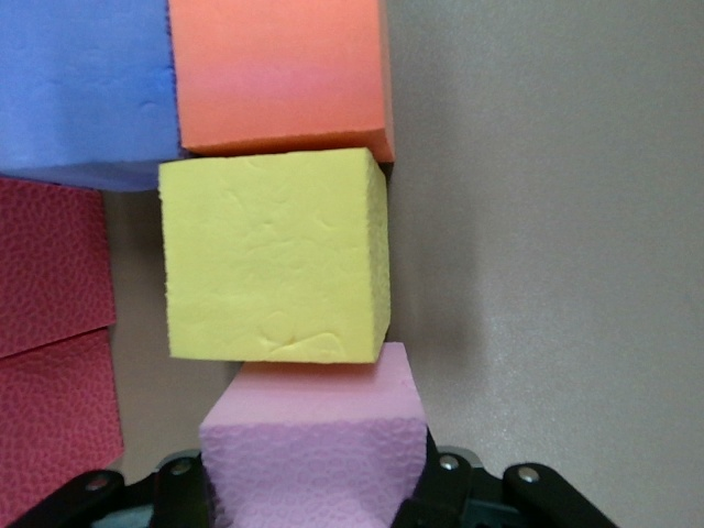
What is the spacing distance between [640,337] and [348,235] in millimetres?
126

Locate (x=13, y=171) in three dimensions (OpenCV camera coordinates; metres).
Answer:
(-0.108, -0.030, 0.134)

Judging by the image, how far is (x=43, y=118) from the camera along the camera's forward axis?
5.03 inches

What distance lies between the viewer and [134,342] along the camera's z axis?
7.55 inches

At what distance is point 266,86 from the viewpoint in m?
0.116

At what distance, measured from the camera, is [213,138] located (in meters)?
0.119

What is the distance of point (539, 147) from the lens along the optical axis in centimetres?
16.2

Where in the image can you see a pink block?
(314, 446)

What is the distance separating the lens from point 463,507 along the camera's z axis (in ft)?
0.309

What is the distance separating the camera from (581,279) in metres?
0.163

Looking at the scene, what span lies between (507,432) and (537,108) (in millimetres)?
128

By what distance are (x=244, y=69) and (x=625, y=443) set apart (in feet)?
0.625

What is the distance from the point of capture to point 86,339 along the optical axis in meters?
0.183

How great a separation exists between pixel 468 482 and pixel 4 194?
0.564 ft

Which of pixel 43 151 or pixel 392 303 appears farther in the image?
pixel 392 303

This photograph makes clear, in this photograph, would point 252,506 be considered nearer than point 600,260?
Yes

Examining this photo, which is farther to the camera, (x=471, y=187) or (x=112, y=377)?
(x=112, y=377)

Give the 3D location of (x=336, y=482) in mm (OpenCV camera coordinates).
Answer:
(-5, 59, 115)
